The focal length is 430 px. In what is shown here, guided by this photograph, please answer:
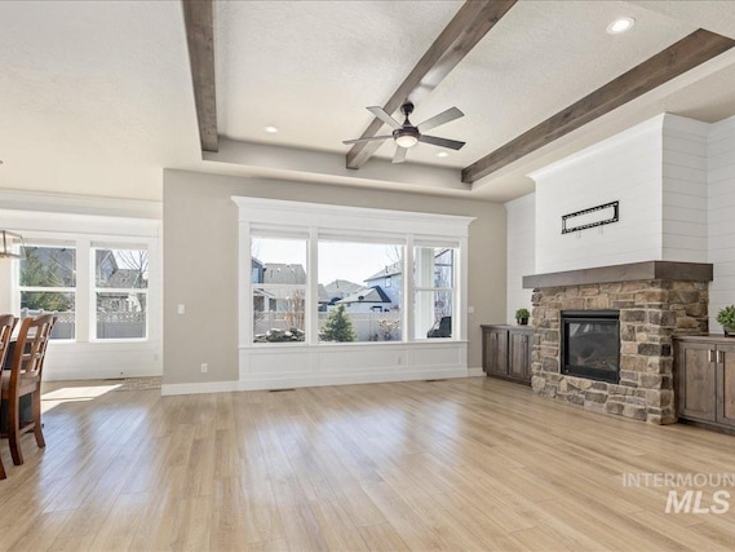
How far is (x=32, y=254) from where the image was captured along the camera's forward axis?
6922mm

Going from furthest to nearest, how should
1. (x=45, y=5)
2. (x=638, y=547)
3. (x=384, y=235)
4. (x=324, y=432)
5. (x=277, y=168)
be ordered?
(x=384, y=235) → (x=277, y=168) → (x=324, y=432) → (x=45, y=5) → (x=638, y=547)

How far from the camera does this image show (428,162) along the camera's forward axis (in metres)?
6.20

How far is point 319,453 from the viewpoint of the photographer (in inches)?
130

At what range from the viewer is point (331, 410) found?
15.3 feet

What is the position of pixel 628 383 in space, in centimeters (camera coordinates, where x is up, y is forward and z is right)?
(-110, 436, 268)

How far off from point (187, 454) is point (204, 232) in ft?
10.7

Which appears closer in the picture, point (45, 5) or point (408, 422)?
point (45, 5)

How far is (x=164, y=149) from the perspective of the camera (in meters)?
4.92

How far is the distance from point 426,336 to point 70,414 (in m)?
4.76

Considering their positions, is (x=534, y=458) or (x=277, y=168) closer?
(x=534, y=458)

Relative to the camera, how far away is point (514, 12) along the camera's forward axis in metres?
3.00

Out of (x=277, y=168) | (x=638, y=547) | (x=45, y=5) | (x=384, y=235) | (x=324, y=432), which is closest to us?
(x=638, y=547)

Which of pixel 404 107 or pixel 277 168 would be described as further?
pixel 277 168

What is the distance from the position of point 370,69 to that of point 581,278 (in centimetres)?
328

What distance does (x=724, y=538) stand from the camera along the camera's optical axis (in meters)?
2.10

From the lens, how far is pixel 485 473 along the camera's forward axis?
9.47 feet

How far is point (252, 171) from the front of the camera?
5.65 meters

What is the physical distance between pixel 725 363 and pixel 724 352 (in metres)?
0.10

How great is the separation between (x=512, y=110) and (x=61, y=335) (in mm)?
7570

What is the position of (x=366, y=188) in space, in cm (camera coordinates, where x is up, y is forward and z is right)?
(132, 640, -2)

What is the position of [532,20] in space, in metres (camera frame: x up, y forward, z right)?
(1.85, 3.08, 1.20)

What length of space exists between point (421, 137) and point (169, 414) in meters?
3.84
